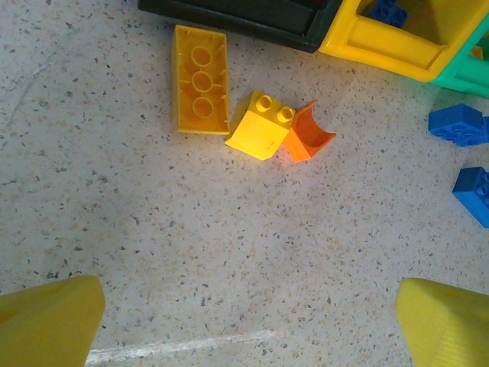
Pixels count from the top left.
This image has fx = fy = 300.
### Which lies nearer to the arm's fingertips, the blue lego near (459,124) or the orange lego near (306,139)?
the orange lego

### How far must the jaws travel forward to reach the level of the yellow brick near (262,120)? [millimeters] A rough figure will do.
~116 millimeters

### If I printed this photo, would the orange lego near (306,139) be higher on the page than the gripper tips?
yes

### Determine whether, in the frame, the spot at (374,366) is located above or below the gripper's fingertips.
below

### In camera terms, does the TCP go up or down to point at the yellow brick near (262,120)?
up

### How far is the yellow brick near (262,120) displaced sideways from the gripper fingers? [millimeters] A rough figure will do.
right by 8 millimeters

